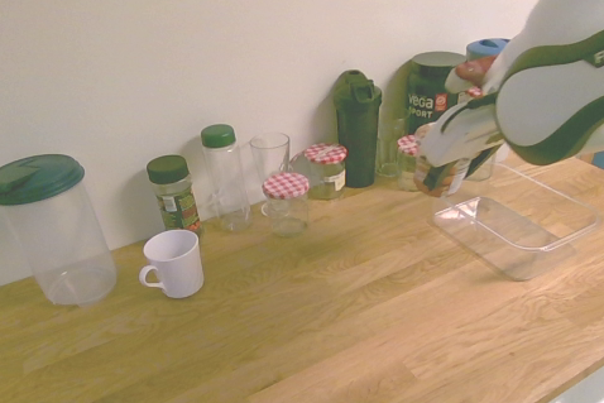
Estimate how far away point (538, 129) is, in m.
0.415
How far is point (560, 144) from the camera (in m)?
0.412
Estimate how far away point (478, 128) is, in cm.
56.3
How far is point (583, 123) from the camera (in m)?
0.391
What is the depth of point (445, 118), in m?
0.565
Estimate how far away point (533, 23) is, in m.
0.493
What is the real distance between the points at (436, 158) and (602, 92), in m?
0.233
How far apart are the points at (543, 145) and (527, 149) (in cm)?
1.6
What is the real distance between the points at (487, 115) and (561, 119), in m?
0.170
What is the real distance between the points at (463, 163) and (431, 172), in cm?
6.8
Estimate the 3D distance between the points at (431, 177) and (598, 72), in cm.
34.2
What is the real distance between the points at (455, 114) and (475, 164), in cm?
19.2
